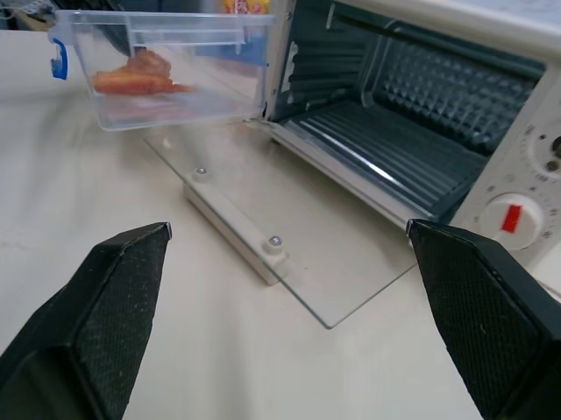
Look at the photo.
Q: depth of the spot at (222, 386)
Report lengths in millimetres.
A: 184 millimetres
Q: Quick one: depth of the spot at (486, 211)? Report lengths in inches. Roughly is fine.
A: 10 inches
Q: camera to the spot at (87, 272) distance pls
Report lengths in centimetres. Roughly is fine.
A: 7 centimetres
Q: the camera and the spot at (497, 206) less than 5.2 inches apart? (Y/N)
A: N
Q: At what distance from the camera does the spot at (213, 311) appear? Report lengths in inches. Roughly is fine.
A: 9 inches
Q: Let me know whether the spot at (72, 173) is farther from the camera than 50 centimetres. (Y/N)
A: N
